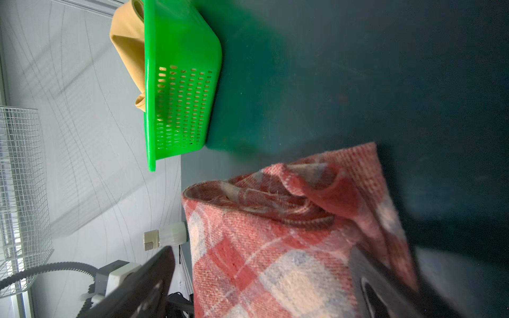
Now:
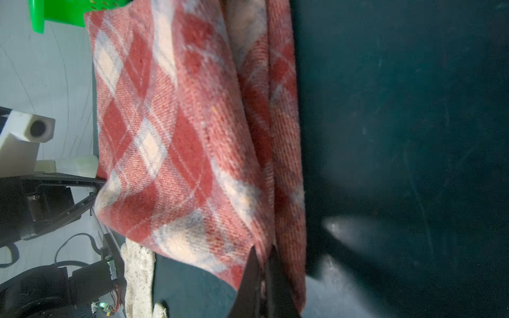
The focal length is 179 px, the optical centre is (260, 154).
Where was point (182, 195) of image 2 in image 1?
out of view
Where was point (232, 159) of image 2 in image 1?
out of view
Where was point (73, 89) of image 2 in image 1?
[167, 168]
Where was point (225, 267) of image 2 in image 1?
out of view
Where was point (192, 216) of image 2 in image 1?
out of view
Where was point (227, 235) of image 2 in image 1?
out of view
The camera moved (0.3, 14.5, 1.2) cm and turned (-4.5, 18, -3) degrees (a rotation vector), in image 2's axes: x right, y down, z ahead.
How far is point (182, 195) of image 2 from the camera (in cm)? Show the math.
In image 1: out of view, so can't triangulate
Depth by eye: about 14.1 cm
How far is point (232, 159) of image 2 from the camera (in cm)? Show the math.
In image 1: out of view, so can't triangulate
Depth by eye: about 8.5 cm
